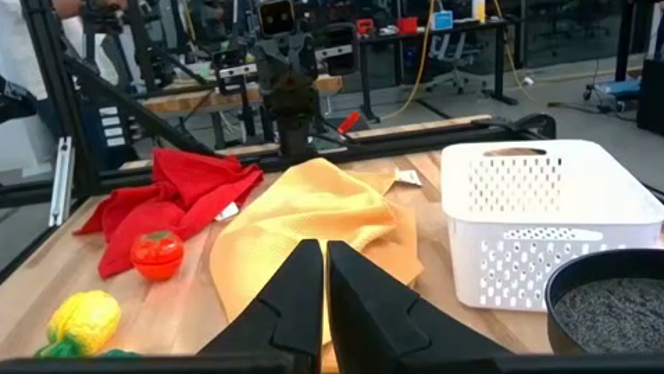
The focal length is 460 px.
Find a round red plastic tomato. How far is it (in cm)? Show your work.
Position in the image: (159, 246)
Endpoints: (131, 255), (182, 255)
Apparent size = 182 - 131 = 51 px
True size ≈ 5.2 cm
Distance = focal length × true size / apparent size = 460 × 5.2 / 51 = 46.9 cm
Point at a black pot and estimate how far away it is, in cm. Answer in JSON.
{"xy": [618, 264], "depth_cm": 24.9}
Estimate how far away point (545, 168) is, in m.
0.48
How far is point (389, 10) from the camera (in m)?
4.38
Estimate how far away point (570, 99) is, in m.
4.12
